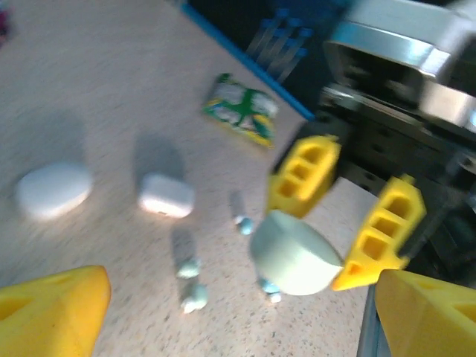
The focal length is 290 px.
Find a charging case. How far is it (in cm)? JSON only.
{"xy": [167, 196], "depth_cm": 30.1}
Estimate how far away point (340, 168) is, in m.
0.193
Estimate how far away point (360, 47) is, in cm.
11.3
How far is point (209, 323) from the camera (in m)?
0.261
